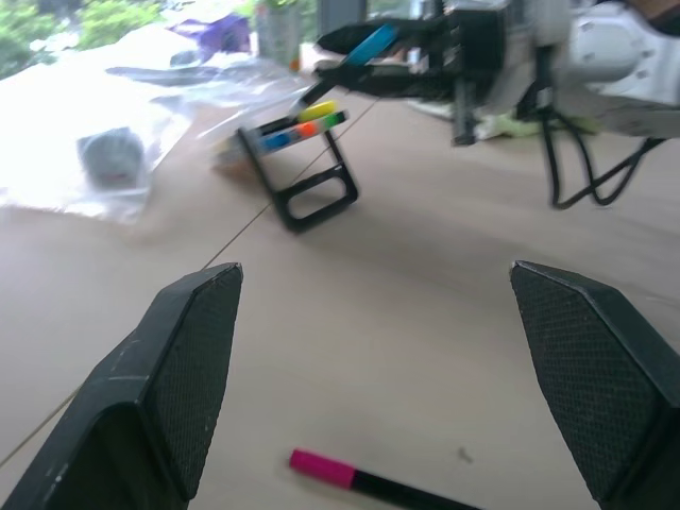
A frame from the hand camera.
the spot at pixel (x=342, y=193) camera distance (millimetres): 376
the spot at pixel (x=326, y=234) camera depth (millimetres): 348
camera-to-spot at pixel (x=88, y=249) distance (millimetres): 319
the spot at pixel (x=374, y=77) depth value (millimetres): 264
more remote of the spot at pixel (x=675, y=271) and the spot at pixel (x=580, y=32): spot at pixel (x=675, y=271)
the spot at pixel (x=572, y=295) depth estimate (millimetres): 76
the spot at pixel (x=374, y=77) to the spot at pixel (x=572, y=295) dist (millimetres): 225
